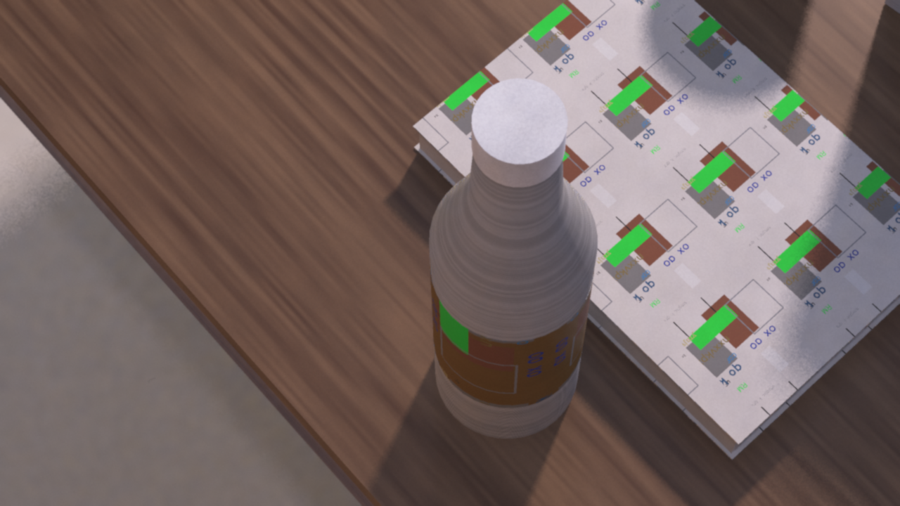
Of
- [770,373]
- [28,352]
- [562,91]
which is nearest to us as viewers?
[770,373]

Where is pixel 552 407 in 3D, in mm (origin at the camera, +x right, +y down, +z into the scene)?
(41, 62, 793)

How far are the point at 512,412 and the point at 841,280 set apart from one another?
15.2 centimetres

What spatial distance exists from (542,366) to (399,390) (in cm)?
10.1

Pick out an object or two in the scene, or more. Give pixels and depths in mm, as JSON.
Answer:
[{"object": "bottle", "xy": [512, 269], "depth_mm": 666}]

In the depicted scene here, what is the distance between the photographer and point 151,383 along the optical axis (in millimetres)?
1512

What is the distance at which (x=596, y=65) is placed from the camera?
0.86 metres

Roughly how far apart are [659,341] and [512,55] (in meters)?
0.15

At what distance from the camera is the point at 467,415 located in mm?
799

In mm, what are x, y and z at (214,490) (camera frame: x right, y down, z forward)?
(-177, 179, 1478)

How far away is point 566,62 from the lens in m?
0.86

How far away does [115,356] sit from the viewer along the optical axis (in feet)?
4.99

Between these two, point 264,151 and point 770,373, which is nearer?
point 770,373

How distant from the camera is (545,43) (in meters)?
0.86

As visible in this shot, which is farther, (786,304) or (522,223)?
(786,304)

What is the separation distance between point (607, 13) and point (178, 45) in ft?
0.64

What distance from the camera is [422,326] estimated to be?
2.728ft

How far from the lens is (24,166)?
1586 millimetres
